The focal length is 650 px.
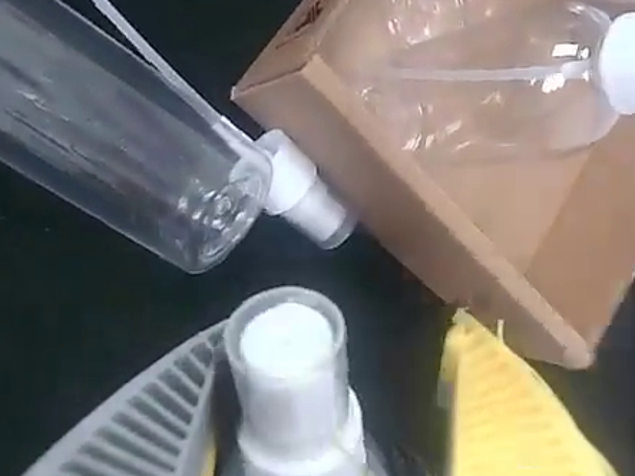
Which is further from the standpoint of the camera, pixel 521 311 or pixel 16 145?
pixel 521 311

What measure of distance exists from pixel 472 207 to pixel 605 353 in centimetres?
10.8

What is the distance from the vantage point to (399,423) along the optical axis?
25.6 centimetres

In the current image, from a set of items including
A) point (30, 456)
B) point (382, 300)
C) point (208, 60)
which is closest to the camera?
point (30, 456)

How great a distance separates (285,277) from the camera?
0.230m

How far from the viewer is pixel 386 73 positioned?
24.7cm

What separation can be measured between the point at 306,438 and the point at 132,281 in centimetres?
10.4

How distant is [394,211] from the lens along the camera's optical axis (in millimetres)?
215

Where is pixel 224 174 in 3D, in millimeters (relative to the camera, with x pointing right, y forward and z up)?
(-27, 189, 18)

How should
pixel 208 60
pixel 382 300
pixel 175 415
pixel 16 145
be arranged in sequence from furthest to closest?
pixel 382 300 → pixel 208 60 → pixel 16 145 → pixel 175 415

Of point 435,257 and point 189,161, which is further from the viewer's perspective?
point 435,257

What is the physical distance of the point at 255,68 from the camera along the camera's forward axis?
216mm

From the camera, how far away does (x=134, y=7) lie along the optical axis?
20.4cm

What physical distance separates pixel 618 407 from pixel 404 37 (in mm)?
206

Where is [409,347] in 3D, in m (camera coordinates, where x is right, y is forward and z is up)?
(0.036, 0.257, -0.043)

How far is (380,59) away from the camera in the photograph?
0.806 ft

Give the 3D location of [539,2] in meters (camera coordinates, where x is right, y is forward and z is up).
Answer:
(0.096, 0.283, 0.102)

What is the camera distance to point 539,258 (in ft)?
0.945

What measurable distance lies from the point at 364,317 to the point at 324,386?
133 mm

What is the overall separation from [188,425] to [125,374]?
113 millimetres

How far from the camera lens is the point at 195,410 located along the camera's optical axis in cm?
10.3

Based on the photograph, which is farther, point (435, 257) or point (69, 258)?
point (435, 257)

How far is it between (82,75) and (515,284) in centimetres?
14.7
